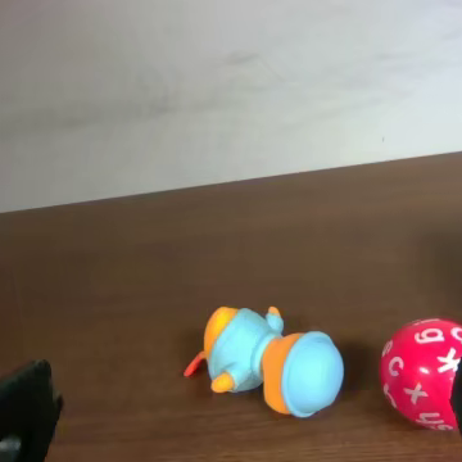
Which way should the camera turn, left or right, for the red ball seen at (425, 350) to leave the frame before whatever is at the centre of the current view does?
a: right
b: left
-> b
If the image were rotated 180 degrees, which side of the blue-and-orange duck toy seen at (293, 363) would the red ball seen at (425, 350) be on, left or right?
a: right
b: left
-> b
